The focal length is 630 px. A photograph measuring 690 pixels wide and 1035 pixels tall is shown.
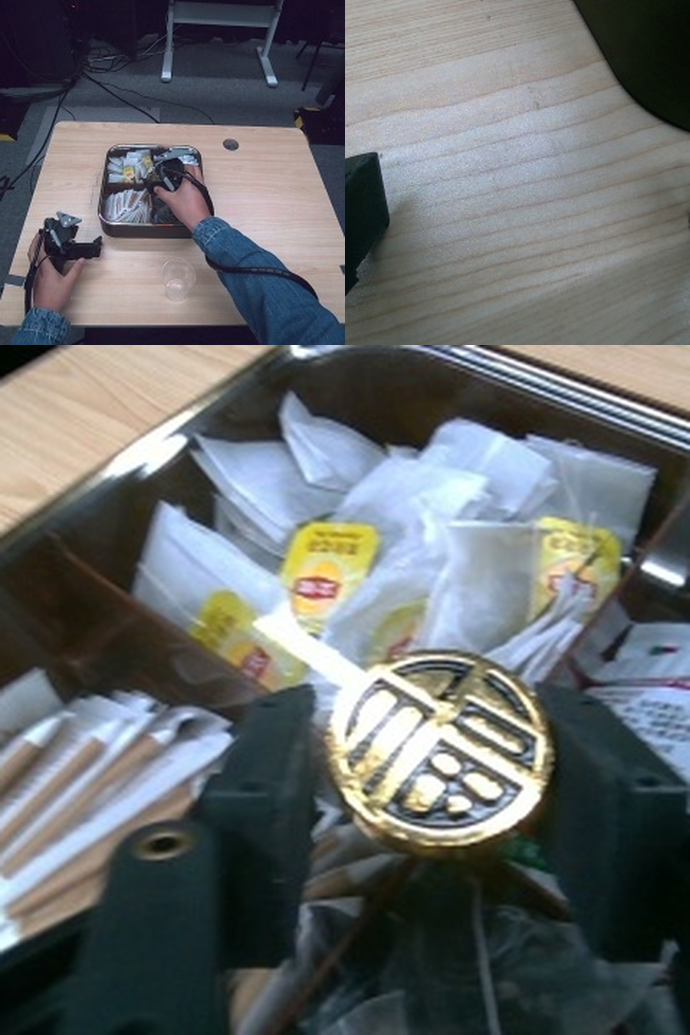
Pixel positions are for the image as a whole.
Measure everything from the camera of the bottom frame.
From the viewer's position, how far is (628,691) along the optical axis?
158 mm

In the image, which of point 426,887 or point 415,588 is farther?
point 415,588

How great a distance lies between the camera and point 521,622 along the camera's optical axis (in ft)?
0.51

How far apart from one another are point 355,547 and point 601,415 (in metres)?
0.08

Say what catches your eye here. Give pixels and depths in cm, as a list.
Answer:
- round gold knob (440, 748): 8.9 cm

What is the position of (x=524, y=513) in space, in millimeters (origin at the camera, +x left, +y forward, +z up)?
(-50, 173, 50)

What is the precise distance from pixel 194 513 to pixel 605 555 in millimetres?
117

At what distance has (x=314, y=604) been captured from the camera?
161 millimetres

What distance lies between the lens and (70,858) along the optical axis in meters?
0.14

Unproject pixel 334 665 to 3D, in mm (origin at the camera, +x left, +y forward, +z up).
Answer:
(2, 142, 6)

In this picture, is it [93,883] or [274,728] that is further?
[93,883]

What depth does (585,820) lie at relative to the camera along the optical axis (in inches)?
3.03

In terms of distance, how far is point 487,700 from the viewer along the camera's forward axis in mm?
92

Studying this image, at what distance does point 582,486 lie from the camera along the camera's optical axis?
0.18 m

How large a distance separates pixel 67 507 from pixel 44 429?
15.7cm

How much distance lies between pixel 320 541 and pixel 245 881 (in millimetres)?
116

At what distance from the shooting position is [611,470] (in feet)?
0.57

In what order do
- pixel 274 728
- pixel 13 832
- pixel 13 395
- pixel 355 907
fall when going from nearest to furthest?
pixel 274 728
pixel 355 907
pixel 13 832
pixel 13 395
